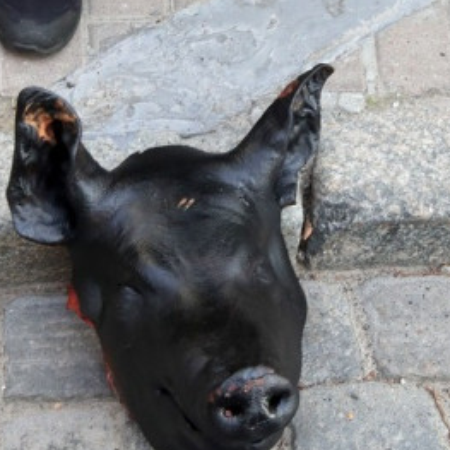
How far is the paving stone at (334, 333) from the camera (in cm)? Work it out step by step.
Endpoints: (336, 283), (334, 382)
Physical size ≈ 23.9 cm
Apparent size = √((336 - 334)² + (382 - 283)²) = 99 px
Focal length ≈ 1340 px
Depth = focal length × physical size / apparent size = 1340 × 23.9 / 99 = 323.5 cm
